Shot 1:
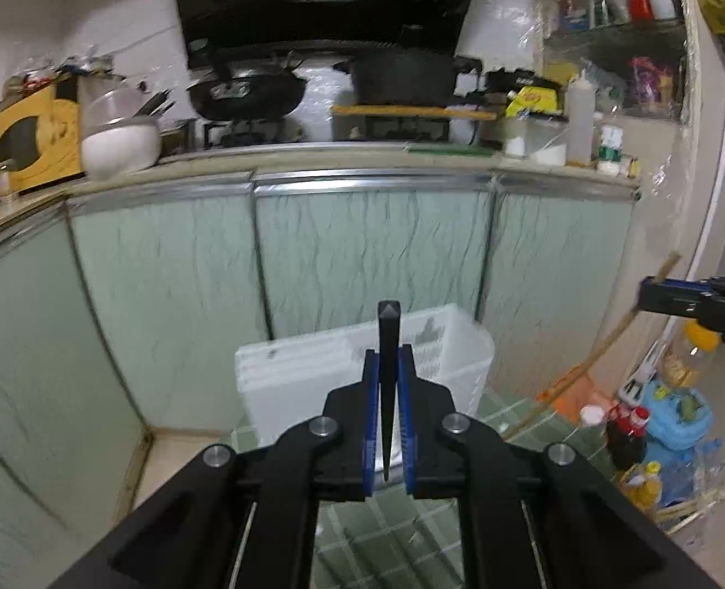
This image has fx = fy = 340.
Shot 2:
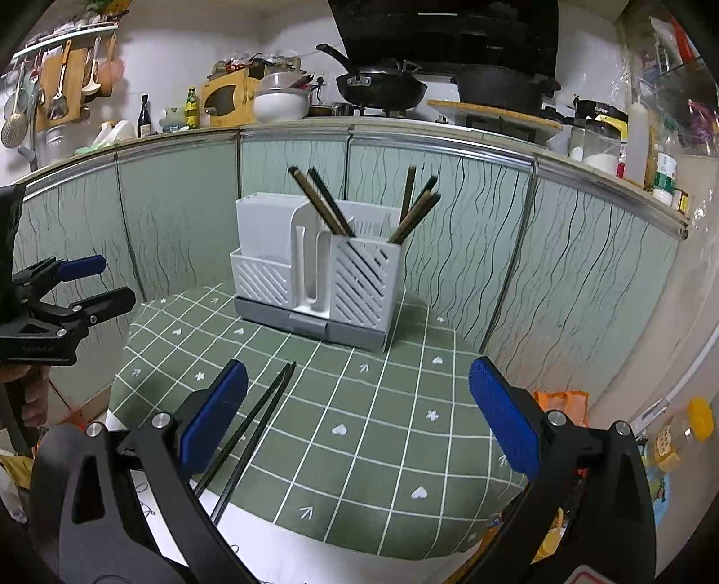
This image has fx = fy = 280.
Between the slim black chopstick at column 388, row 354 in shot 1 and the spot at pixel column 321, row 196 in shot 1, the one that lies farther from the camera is the spot at pixel column 321, row 196 in shot 1.
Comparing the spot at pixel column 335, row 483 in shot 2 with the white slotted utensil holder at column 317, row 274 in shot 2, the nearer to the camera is the spot at pixel column 335, row 483 in shot 2.
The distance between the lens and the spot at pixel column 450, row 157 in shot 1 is 57.2 cm.
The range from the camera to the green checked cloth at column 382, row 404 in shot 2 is 30.4 cm.
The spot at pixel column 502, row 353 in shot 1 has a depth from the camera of 77.8 cm.
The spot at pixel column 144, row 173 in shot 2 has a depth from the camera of 56.0 cm.
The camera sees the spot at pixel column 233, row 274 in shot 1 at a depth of 62.5 cm.
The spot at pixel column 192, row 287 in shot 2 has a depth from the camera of 85.3 cm.
